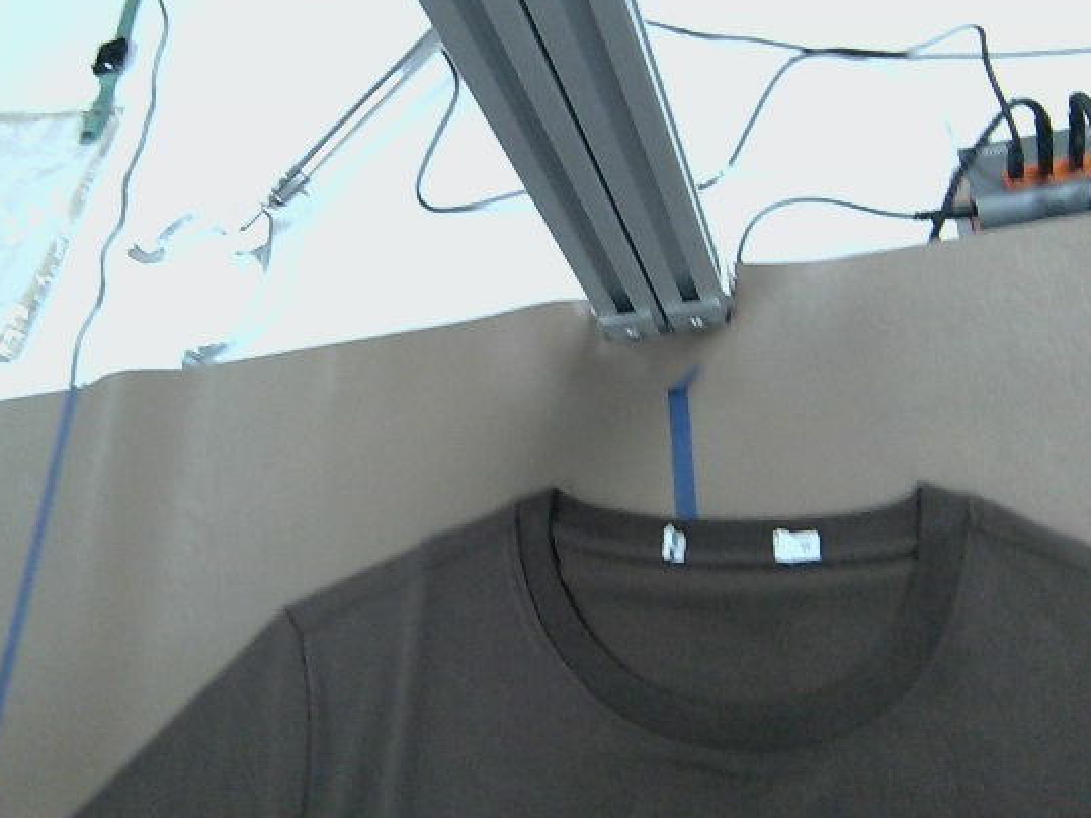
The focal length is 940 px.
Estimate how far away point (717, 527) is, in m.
0.42
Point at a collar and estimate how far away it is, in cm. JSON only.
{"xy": [731, 657], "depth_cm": 39.9}
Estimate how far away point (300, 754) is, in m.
0.45
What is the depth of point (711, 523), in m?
0.43
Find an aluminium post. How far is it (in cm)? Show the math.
Location: (561, 90)
Endpoints: (482, 111), (642, 21)
Span in pixels = sqrt((642 - 482)^2 + (111 - 21)^2) = 184 px
Actual span ≈ 6.4 cm
Distance = focal length * actual span / span in pixels = 940 * 6.4 / 184 = 32.7 cm
